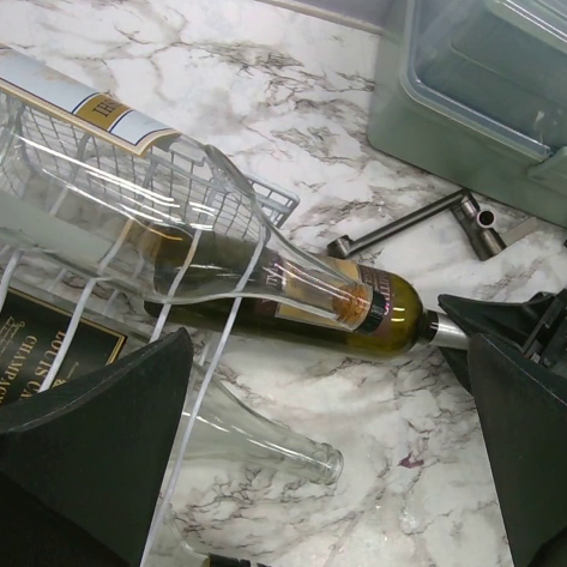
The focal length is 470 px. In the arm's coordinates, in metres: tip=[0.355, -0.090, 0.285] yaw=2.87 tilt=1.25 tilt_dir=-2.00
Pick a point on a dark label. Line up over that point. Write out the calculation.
Dark label: pixel (12, 366)
Where the gripper would land: (213, 405)
Error right in the image ≈ -0.119 m
Error up in the image ≈ 0.013 m
Image right, in the arm's axes = (cos(yaw), sin(yaw)) = (cos(2.87), sin(2.87)) = (-0.963, 0.268)
Image up, in the arm's axes = (-sin(yaw), cos(yaw)) = (-0.268, -0.963)
Move = error right × image right + error up × image up = -0.119 × (-0.963, 0.268) + 0.013 × (-0.268, -0.963) = (0.111, -0.044) m
New position = tip + move = (0.355, -0.090) + (0.111, -0.044) = (0.466, -0.134) m
Distance to move = √(0.111² + (-0.044)²) = 0.119 m
Lined up before moving (within 0.02 m)? 0.119 ≥ 0.02, so no
